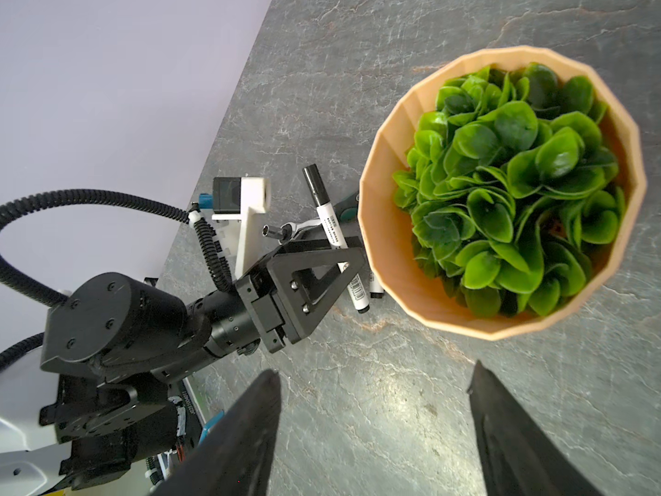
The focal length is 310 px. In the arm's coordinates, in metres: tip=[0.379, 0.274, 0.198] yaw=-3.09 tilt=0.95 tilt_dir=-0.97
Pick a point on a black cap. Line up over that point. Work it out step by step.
Black cap: pixel (312, 175)
Spot straight below the gripper: (514, 340)
Gap right in the image ≈ -0.145 m
Gap up in the image ≈ 0.135 m
Image right, in the arm's axes = (cos(yaw), sin(yaw)) = (cos(-3.09), sin(-3.09)) = (-0.999, -0.052)
Image up, in the arm's axes = (-sin(yaw), cos(yaw)) = (0.052, -0.999)
Move = gap right · image right + gap up · image up = -0.145 · (-0.999, -0.052) + 0.135 · (0.052, -0.999) = (0.152, -0.127) m
New position = tip + move = (0.379, 0.274) + (0.152, -0.127) = (0.531, 0.147) m
Length of the move = √(0.152² + (-0.127)²) = 0.198 m
Lined up already (within 0.02 m)? 0.198 ≥ 0.02, so no
